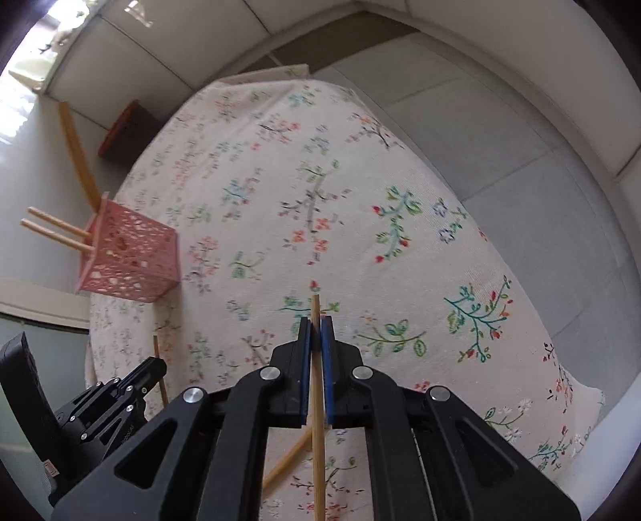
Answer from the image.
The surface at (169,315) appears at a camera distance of 23 cm.
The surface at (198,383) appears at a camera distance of 19 cm.
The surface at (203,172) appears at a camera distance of 26 cm.
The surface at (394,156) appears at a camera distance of 16 cm.
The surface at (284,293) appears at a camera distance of 18 cm.
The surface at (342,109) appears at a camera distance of 19 cm.
